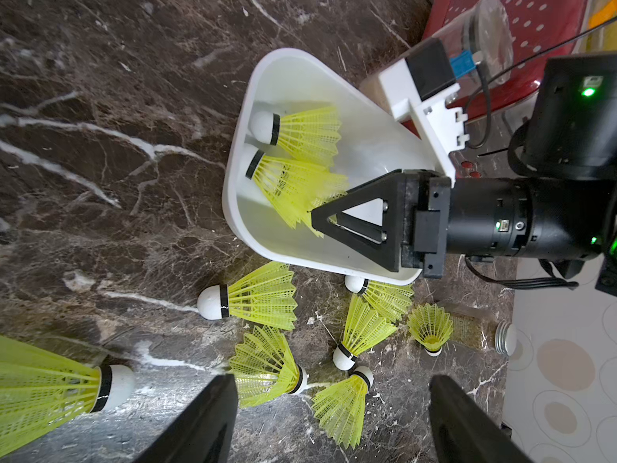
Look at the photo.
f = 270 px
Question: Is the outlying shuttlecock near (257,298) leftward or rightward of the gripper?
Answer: Left

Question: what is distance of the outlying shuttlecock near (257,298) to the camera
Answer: 222 mm

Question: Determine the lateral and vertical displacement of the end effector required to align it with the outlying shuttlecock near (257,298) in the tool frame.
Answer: Left by 62 mm, down by 56 mm

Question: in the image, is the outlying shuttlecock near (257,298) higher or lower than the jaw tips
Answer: Higher

